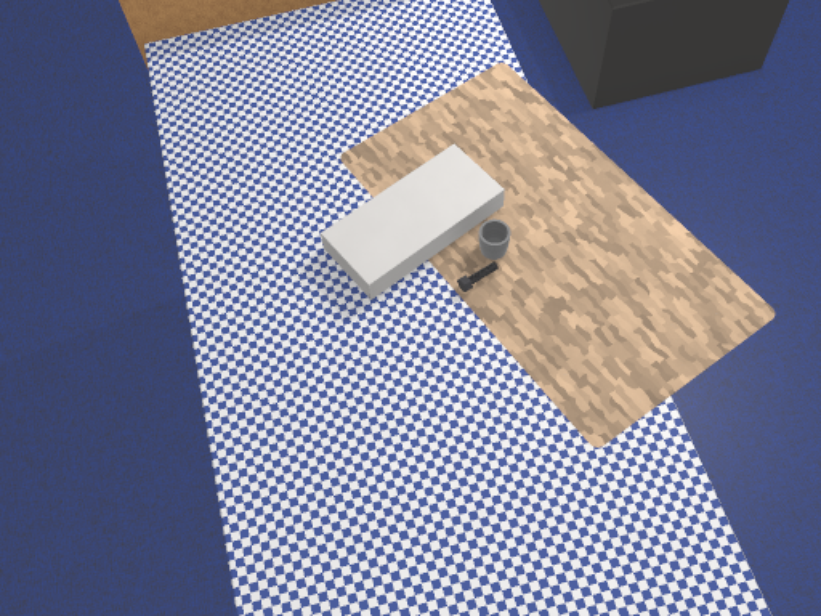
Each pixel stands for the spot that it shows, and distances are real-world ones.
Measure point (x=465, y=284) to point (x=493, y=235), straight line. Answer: Roughly 0.091m
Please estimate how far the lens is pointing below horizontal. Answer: Roughly 60 degrees
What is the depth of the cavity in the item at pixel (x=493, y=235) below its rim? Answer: Roughly 0.034m
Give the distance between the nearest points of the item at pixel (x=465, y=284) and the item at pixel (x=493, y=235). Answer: Roughly 0.009m
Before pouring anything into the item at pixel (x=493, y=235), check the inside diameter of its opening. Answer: Roughly 0.035m
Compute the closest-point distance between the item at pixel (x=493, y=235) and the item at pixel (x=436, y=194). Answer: Roughly 0.023m
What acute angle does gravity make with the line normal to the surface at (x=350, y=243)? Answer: Roughly 0 degrees
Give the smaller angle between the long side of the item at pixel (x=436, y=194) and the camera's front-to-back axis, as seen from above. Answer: Roughly 56 degrees
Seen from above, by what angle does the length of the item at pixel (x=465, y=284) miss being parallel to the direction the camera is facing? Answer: Roughly 62 degrees
